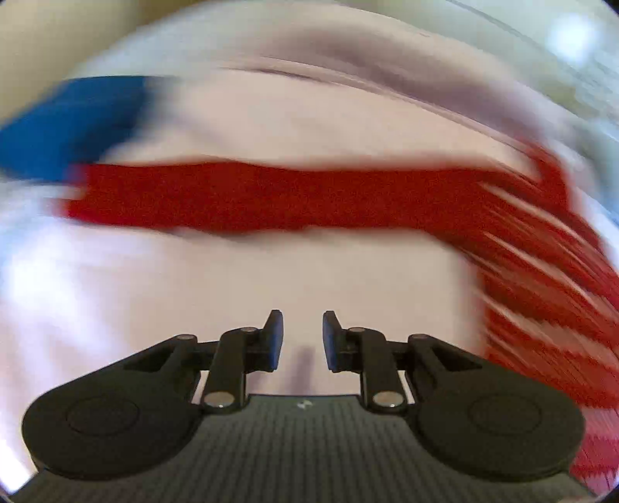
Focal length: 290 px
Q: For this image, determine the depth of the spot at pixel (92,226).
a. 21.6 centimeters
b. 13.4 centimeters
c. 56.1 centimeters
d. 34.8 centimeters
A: a
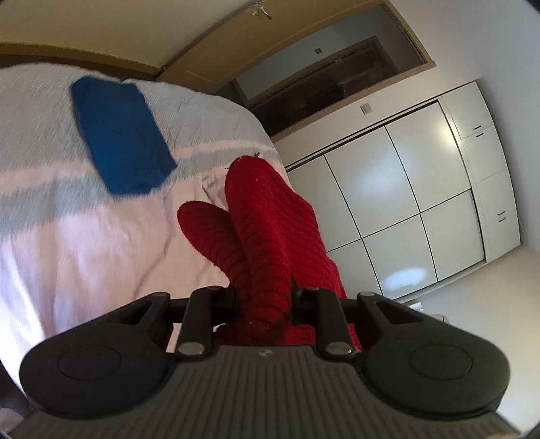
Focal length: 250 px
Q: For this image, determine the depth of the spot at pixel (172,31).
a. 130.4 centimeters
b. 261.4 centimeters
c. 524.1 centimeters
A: a
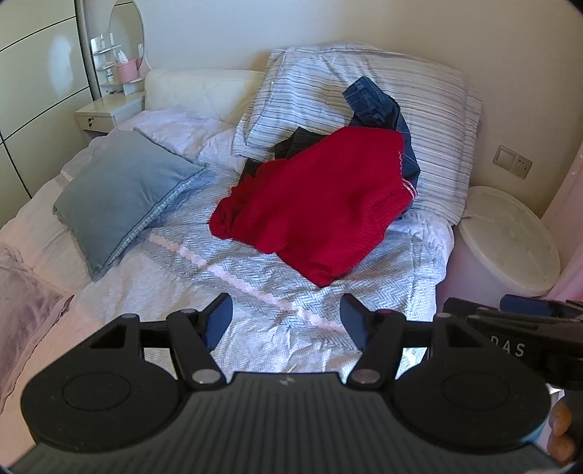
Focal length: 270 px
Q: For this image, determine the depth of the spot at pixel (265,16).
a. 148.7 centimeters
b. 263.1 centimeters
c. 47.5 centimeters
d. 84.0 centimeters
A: d
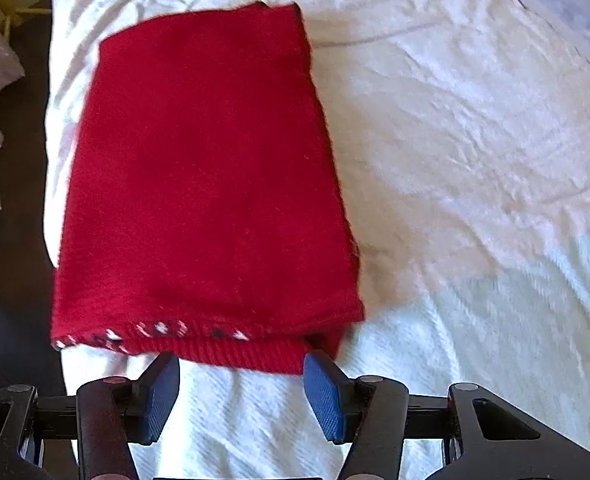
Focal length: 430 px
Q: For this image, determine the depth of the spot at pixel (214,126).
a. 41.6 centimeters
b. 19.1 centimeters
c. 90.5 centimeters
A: a
